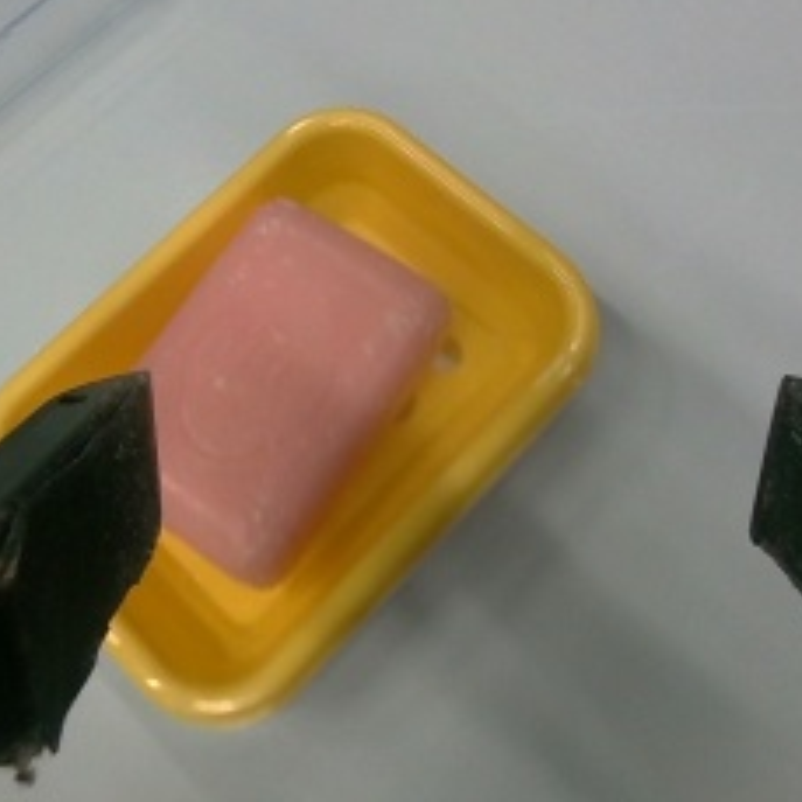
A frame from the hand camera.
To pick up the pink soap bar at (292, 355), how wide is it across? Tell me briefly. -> Just about 51 mm.
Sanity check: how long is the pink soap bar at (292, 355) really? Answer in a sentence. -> I'd guess 76 mm.
